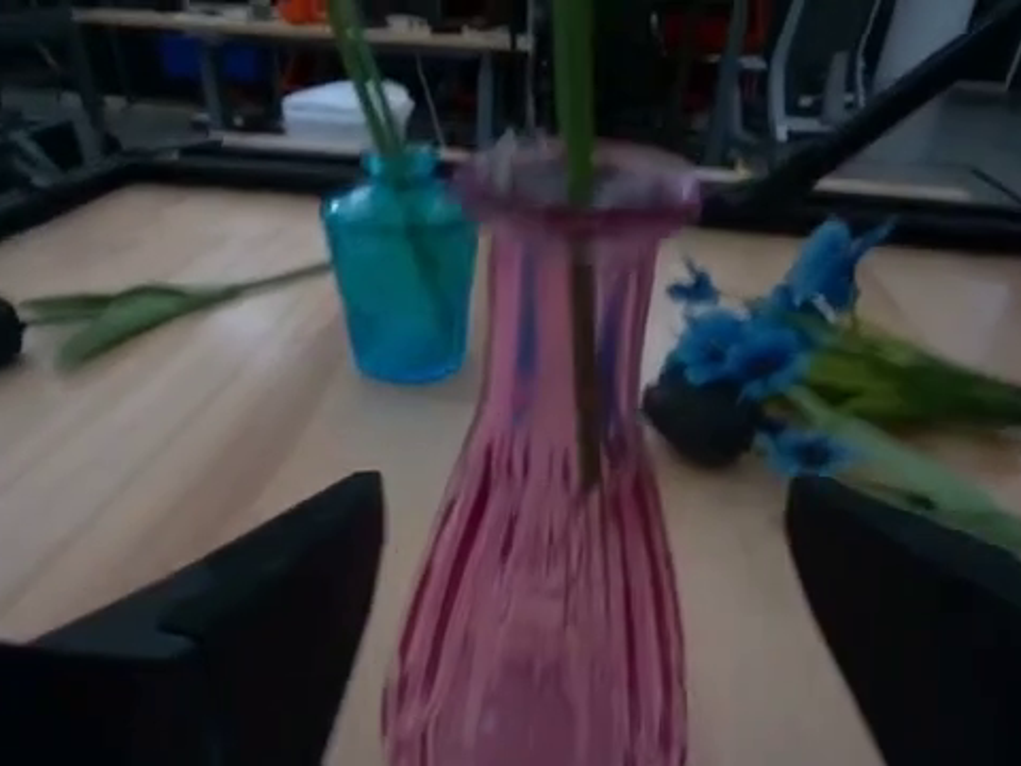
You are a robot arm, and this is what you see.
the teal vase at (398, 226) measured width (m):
0.063
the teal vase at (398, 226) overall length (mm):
99
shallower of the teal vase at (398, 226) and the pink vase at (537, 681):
pink vase
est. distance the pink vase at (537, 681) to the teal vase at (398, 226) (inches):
8.2
